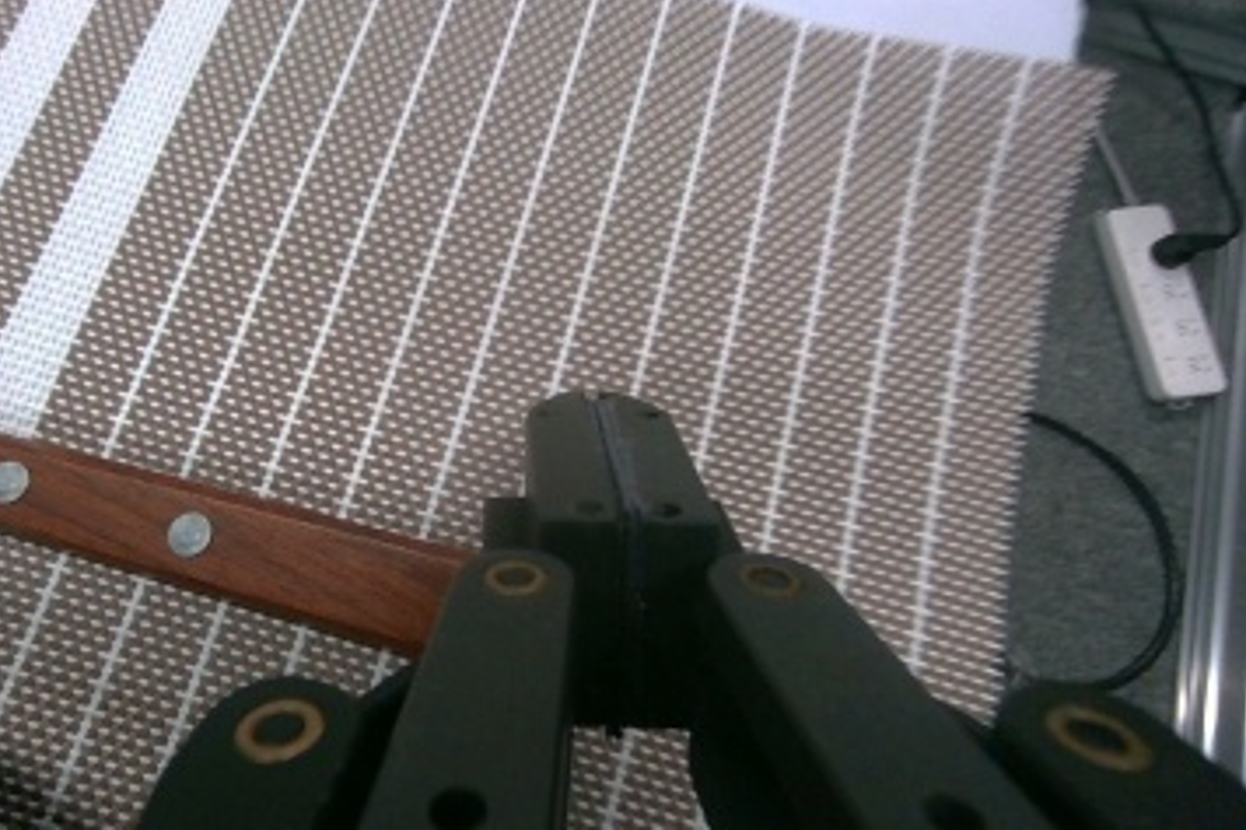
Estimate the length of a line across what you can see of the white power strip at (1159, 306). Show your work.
Real span ≈ 21.9 cm
Endpoints: (1127, 207), (1190, 397)
Span in the image = √((1190 - 1127)² + (397 - 207)²) = 200 px
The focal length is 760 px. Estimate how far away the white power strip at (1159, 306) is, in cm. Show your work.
Depth = focal length · real span / span in the image = 760 · 21.9 / 200 = 83.2 cm
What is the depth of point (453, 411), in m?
0.122
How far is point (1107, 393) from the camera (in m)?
0.811
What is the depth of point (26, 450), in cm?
10.9
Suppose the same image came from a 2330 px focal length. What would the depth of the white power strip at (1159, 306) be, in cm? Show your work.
Depth = focal length · real span / span in the image = 2330 · 21.9 / 200 = 255.1 cm
